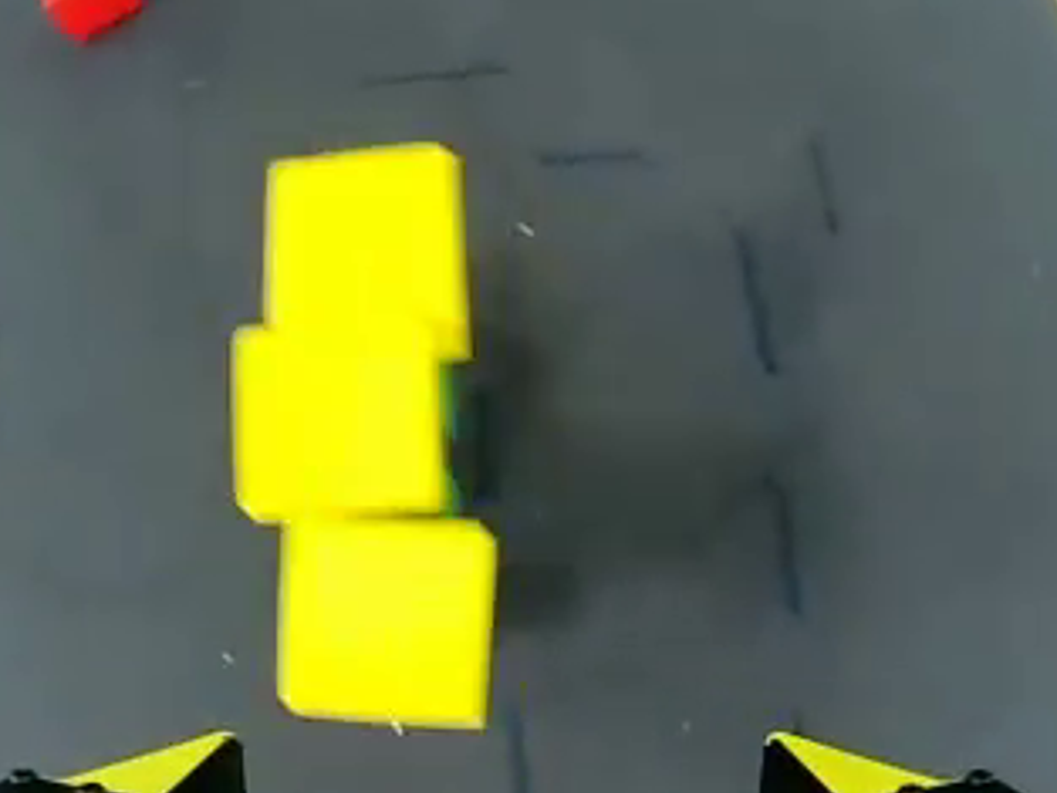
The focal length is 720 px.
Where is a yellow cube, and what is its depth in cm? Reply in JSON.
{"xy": [383, 595], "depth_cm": 10.4}
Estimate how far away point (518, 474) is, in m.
0.193
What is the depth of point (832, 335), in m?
0.199
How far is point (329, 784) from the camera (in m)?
0.187
